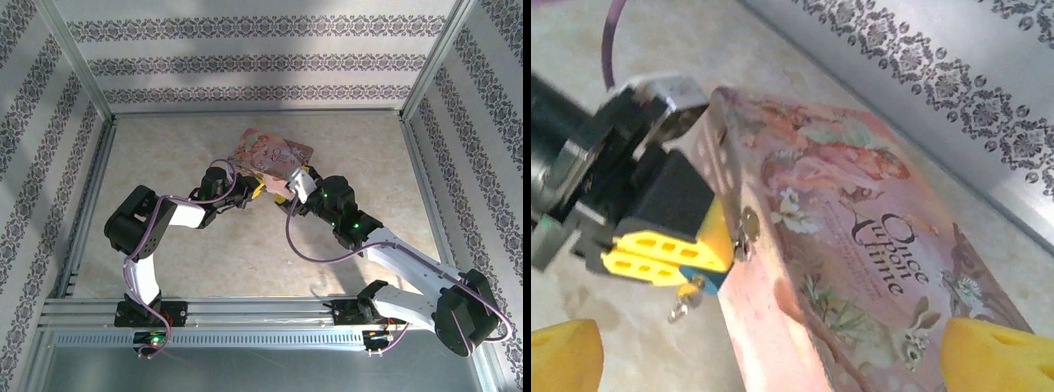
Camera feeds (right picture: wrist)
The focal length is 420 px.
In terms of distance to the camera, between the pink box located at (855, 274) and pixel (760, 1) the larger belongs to pixel (760, 1).
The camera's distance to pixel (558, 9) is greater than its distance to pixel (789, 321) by 10.7in.
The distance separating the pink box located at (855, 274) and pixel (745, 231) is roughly 2.8in.
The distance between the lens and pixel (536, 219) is 7.8in.
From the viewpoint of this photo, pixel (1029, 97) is 19.1in away.
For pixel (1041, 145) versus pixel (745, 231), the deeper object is pixel (1041, 145).
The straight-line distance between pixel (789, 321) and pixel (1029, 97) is 16.6in.
